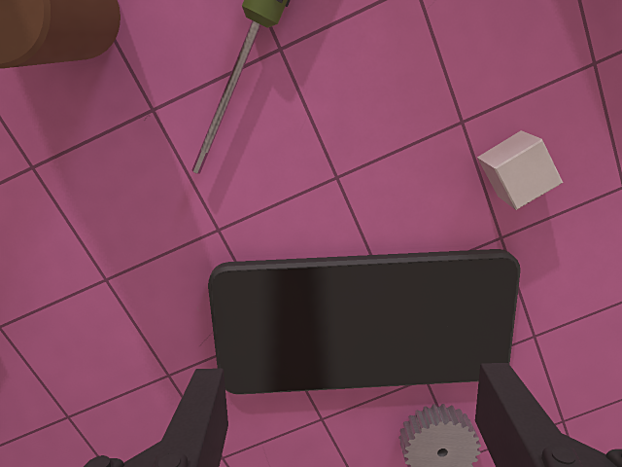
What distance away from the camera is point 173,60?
0.693 feet

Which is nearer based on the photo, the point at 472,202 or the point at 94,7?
the point at 94,7

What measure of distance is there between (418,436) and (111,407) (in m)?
0.157

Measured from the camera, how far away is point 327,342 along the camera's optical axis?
0.250m

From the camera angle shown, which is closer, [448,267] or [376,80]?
[376,80]

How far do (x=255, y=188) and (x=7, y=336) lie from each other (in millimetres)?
141

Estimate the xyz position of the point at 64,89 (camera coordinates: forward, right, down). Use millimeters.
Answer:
(213, -100, -59)

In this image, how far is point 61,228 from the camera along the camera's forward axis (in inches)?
9.20

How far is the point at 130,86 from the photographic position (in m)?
0.214

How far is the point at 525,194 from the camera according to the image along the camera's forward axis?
21.4cm

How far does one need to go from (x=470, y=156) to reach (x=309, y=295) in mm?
95

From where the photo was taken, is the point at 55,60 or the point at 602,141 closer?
the point at 55,60

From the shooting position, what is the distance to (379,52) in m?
0.213

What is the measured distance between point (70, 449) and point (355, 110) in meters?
0.227

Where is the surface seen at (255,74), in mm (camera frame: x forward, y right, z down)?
(214, -23, -65)

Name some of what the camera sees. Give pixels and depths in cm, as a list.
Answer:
- phone (362, 319): 24.7 cm
- cylinder (55, 30): 15.0 cm
- block (520, 169): 21.1 cm
- gear (439, 439): 26.7 cm
- screwdriver (259, 16): 19.3 cm

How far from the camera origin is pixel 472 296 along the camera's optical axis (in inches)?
9.63

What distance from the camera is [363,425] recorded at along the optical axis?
278 mm
